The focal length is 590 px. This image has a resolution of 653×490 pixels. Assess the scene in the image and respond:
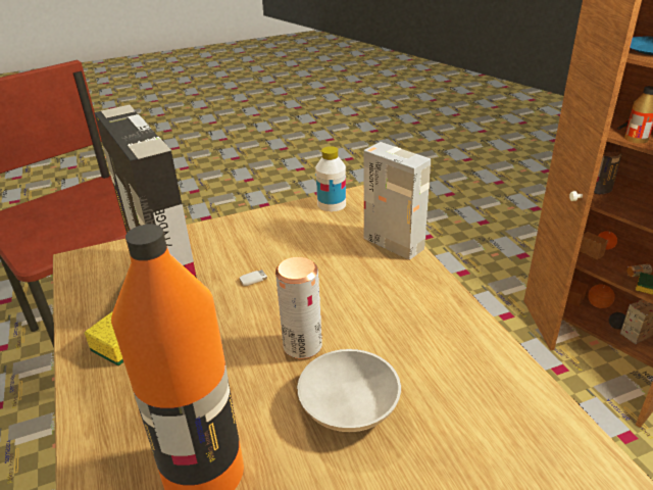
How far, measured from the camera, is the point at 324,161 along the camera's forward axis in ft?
3.460

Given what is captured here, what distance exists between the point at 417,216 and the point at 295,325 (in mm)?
296

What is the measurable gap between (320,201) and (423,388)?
463 mm

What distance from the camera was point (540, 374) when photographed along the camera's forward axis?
0.746 m

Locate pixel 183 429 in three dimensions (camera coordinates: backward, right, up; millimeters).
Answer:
(-541, -132, -169)

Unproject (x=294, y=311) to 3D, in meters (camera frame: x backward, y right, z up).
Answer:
(-0.733, -0.040, -0.083)

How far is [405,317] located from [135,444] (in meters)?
0.393

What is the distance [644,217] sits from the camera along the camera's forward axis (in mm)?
1692

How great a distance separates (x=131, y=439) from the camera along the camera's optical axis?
0.685 meters

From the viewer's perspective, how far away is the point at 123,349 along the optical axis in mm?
498

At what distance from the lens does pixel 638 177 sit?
1.870 metres

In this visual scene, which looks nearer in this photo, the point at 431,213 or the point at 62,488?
the point at 62,488

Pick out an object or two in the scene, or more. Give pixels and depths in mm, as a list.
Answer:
- plug [253, 278]: 922 mm
- can [299, 306]: 728 mm
- box [395, 199]: 921 mm

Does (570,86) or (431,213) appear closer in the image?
(570,86)

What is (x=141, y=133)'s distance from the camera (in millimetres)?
766

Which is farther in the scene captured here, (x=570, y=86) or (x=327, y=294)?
(x=570, y=86)

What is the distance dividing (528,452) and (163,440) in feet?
1.284

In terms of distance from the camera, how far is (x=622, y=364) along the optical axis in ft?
5.999
